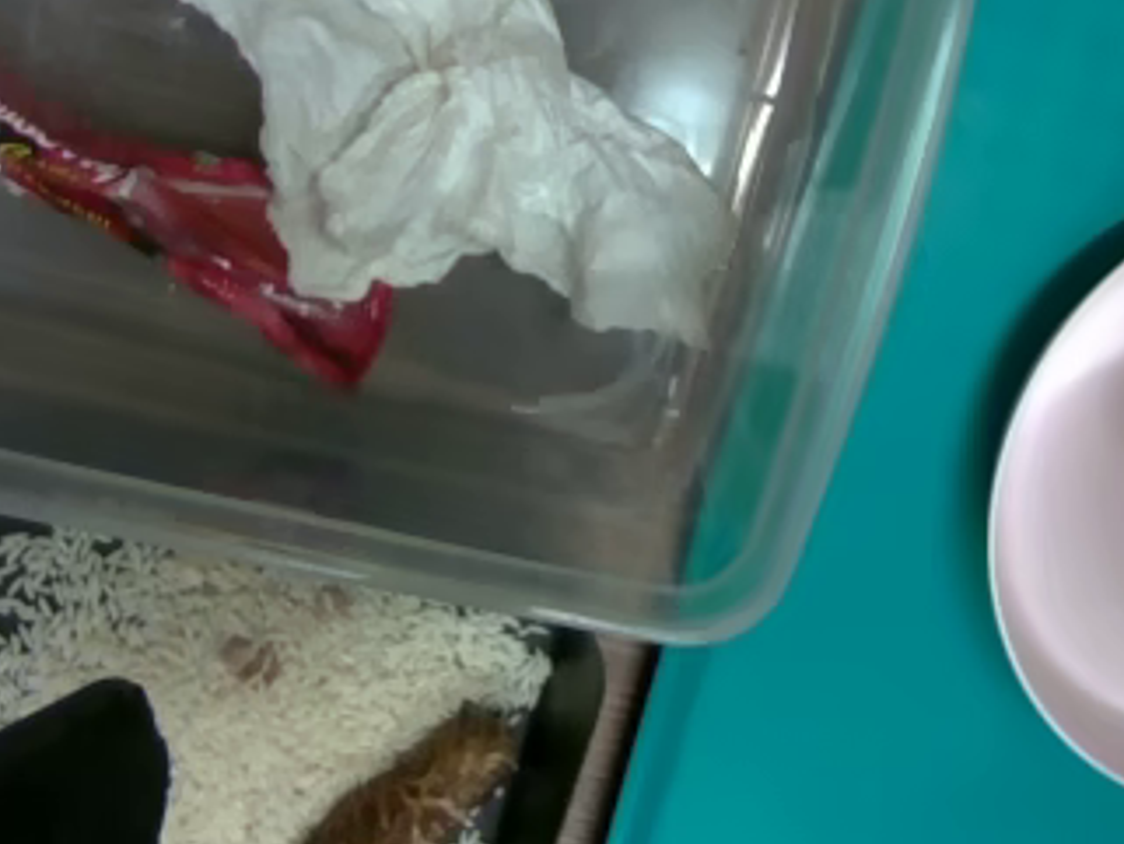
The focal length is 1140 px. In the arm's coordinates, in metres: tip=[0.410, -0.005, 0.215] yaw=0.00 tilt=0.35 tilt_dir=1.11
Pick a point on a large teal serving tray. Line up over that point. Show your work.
Large teal serving tray: at (866, 824)
Going straight down, the gripper lands at: (578, 355)
Error right in the image ≈ 0.086 m
Error up in the image ≈ -0.147 m
Image right, in the arm's axes = (cos(yaw), sin(yaw)) = (cos(0.00), sin(0.00)) = (1.000, 0.000)
Image up, in the arm's axes = (-sin(yaw), cos(yaw)) = (0.000, 1.000)
Move = error right · image right + error up · image up = 0.086 · (1.000, 0.000) + (-0.147) · (0.000, 1.000) = (0.086, -0.147) m
Goal = tip + move = (0.410, -0.005) + (0.086, -0.147) = (0.496, -0.152) m
Length of the move = √(0.086² + (-0.147)²) = 0.170 m
Lined up before moving (within 0.02 m)? 0.170 ≥ 0.02, so no
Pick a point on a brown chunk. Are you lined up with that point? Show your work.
Brown chunk: at (393, 824)
Going straight down, the gripper lands at: (578, 355)
Error right in the image ≈ -0.051 m
Error up in the image ≈ -0.123 m
Image right, in the arm's axes = (cos(yaw), sin(yaw)) = (cos(0.00), sin(0.00)) = (1.000, 0.000)
Image up, in the arm's axes = (-sin(yaw), cos(yaw)) = (0.000, 1.000)
Move = error right · image right + error up · image up = -0.051 · (1.000, 0.000) + (-0.123) · (0.000, 1.000) = (-0.051, -0.123) m
Goal = tip + move = (0.410, -0.005) + (-0.051, -0.123) = (0.359, -0.128) m
Length of the move = √((-0.051)² + (-0.123)²) = 0.133 m
Lined up (within 0.02 m)? 0.133 ≥ 0.02, so no
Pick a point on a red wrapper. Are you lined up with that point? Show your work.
Red wrapper: at (183, 201)
Going straight down, the gripper lands at: (578, 355)
Error right in the image ≈ -0.090 m
Error up in the image ≈ 0.042 m
Image right, in the arm's axes = (cos(yaw), sin(yaw)) = (cos(0.00), sin(0.00)) = (1.000, 0.000)
Image up, in the arm's axes = (-sin(yaw), cos(yaw)) = (0.000, 1.000)
Move = error right · image right + error up · image up = -0.090 · (1.000, 0.000) + 0.042 · (0.000, 1.000) = (-0.090, 0.042) m
Goal = tip + move = (0.410, -0.005) + (-0.090, 0.042) = (0.320, 0.037) m
Length of the move = √((-0.090)² + 0.042²) = 0.099 m
Lined up (within 0.02 m)? 0.099 ≥ 0.02, so no
